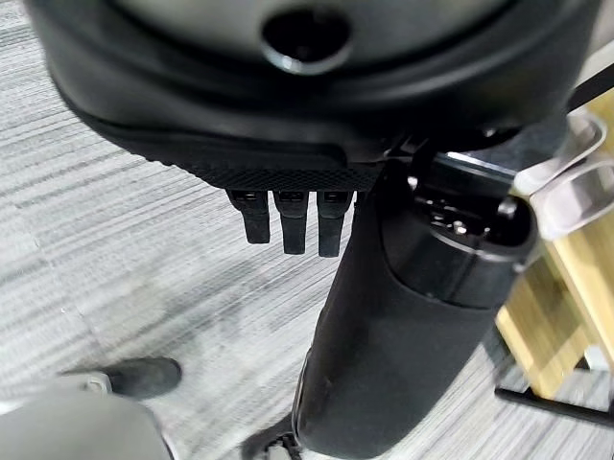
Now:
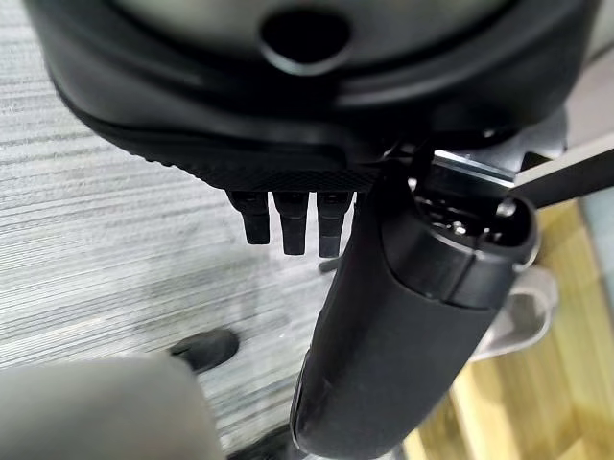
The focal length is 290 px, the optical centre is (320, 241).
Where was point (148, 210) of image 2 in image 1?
hidden
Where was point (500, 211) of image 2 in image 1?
on the gripper
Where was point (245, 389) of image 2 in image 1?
hidden
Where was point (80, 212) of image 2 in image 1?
[196, 200]
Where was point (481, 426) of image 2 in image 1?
[579, 283]
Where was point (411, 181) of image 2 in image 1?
on the gripper
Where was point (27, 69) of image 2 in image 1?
hidden
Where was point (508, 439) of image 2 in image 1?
[598, 291]
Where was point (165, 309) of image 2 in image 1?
[283, 268]
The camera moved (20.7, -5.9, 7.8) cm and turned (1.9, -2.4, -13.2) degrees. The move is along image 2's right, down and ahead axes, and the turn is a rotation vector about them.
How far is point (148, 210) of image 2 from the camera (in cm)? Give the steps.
In image 1: hidden, so can't triangulate
Depth ~ 50.7 cm
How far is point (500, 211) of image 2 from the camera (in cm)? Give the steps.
In image 1: it moves with the camera, so can't triangulate
Depth ~ 5.8 cm
